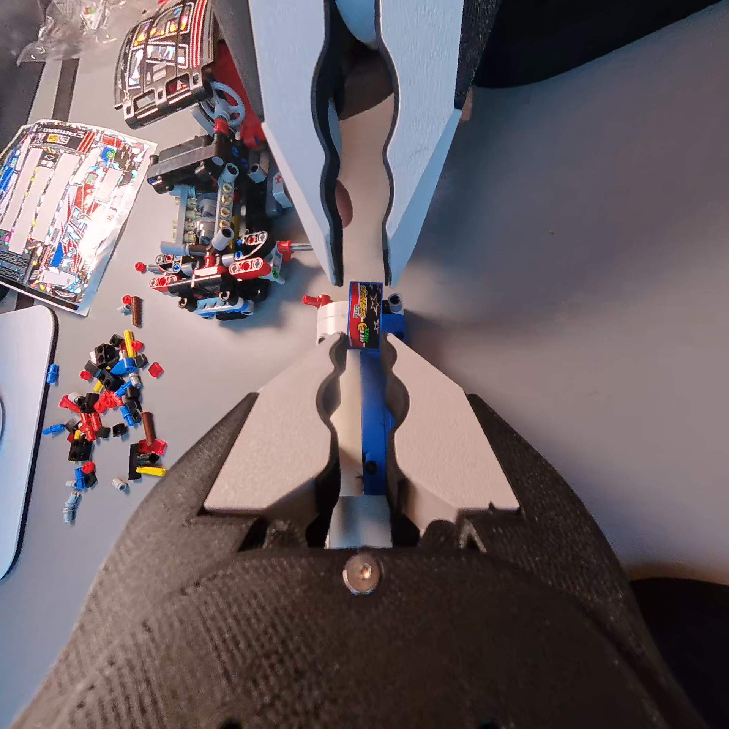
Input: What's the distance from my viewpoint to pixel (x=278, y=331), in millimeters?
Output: 194
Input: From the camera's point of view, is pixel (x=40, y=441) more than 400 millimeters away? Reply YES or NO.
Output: NO
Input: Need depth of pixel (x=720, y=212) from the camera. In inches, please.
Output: 5.1
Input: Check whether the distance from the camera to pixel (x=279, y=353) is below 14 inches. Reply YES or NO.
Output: YES
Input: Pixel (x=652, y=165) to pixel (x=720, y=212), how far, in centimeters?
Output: 3.5
